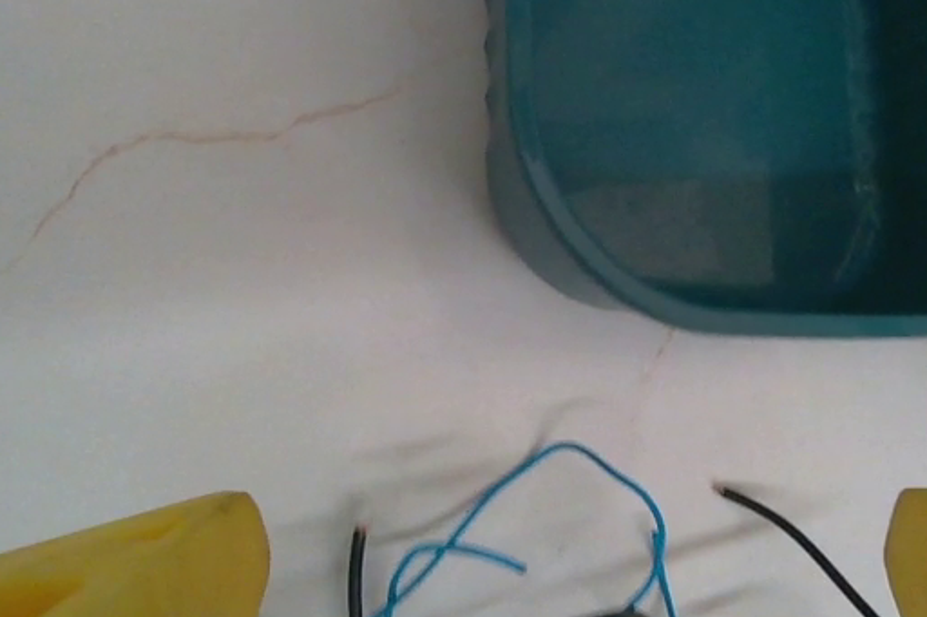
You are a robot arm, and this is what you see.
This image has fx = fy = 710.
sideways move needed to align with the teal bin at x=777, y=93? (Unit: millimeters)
right: 70
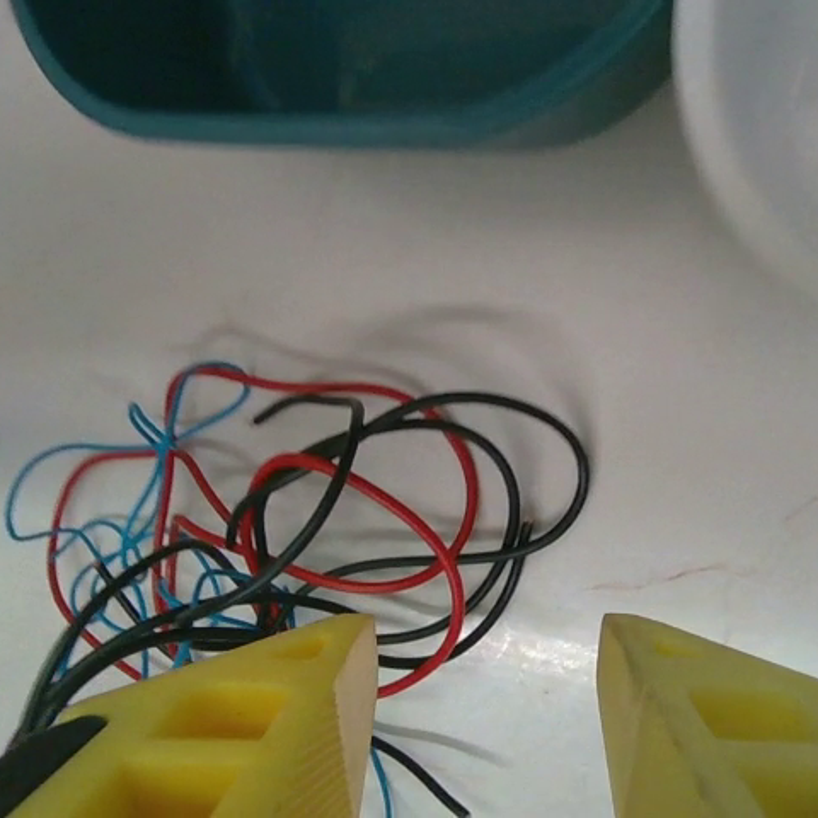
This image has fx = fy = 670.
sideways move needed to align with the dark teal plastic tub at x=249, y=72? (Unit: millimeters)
left: 72
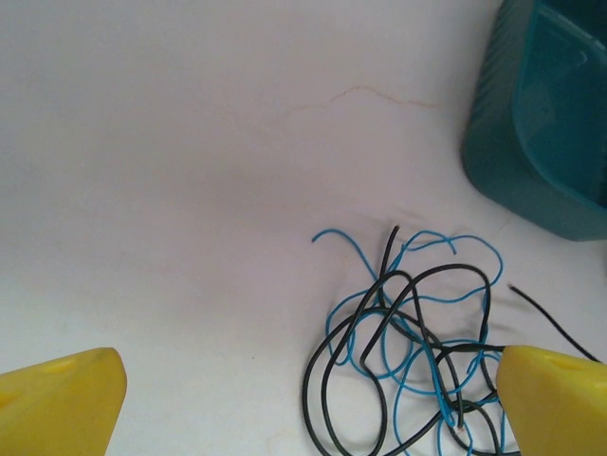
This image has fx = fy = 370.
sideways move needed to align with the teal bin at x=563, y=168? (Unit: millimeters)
right: 221
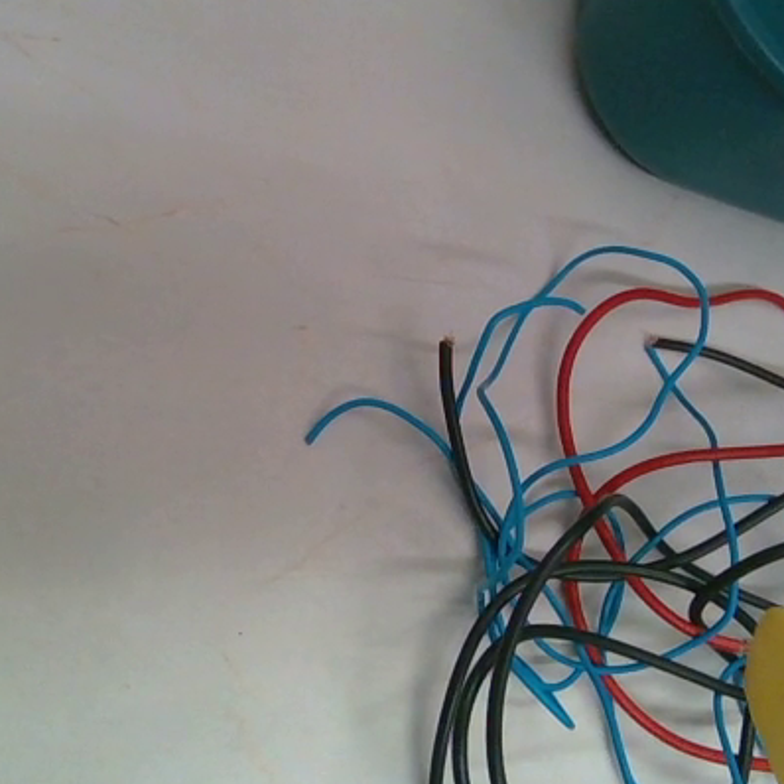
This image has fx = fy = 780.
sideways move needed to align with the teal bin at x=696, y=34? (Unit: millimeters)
right: 83
